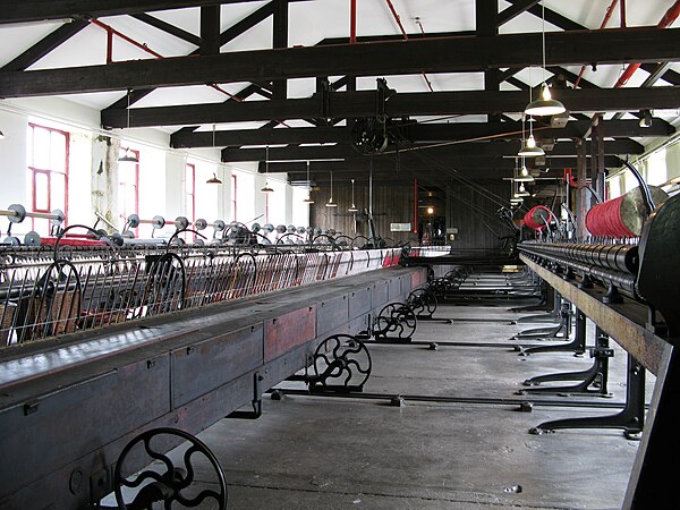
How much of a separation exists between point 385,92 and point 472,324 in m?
3.46

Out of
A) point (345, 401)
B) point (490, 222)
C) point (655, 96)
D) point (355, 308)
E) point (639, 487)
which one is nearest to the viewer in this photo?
point (639, 487)

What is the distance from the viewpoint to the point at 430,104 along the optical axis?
10.5 m

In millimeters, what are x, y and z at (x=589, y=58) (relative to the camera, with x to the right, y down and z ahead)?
(2926, -2302, 7641)

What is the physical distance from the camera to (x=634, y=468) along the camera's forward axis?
5.15 ft

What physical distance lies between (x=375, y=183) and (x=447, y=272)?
821cm

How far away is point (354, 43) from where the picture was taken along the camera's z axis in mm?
8078

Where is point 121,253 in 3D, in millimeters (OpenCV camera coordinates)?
(-2490, -19, 7449)

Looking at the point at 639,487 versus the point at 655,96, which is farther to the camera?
the point at 655,96

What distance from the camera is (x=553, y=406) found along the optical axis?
4.65 metres

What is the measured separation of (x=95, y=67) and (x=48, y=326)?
7.06 m

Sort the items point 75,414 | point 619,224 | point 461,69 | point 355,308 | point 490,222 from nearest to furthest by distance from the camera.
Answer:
point 75,414 < point 619,224 < point 355,308 < point 461,69 < point 490,222

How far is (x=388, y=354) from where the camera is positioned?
22.2 feet

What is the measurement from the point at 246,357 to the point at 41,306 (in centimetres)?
97

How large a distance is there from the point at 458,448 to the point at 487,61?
552 centimetres

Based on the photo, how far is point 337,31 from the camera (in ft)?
41.8

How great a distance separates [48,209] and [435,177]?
43.4 feet

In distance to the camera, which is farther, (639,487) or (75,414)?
(75,414)

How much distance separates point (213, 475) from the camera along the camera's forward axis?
3268mm

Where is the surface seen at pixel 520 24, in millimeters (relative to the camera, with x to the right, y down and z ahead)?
(3101, -3957, 11195)

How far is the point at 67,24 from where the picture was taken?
32.2 feet

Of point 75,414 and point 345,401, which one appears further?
point 345,401

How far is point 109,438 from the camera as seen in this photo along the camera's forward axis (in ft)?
6.79
